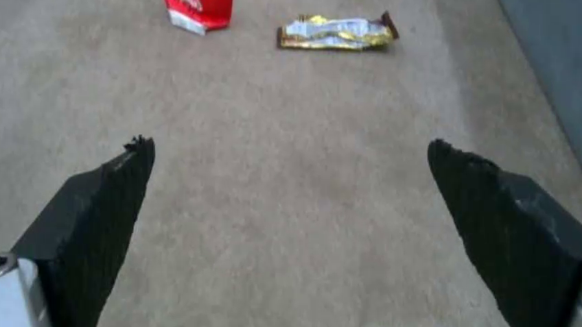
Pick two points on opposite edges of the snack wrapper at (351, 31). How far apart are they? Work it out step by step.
Actual size ≈ 20.4 cm
Opposite edges: (277, 35), (397, 29)
Apparent size = sqrt((397 - 277)^2 + (35 - 29)^2) = 120 px
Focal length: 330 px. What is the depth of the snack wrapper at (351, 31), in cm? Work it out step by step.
Distance = focal length * actual size / apparent size = 330 * 20.4 / 120 = 56.1 cm
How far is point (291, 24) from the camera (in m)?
0.599
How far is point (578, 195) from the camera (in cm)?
39.6
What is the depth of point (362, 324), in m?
0.306
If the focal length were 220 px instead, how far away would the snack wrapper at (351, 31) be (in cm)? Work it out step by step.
Distance = focal length * actual size / apparent size = 220 * 20.4 / 120 = 37.4 cm
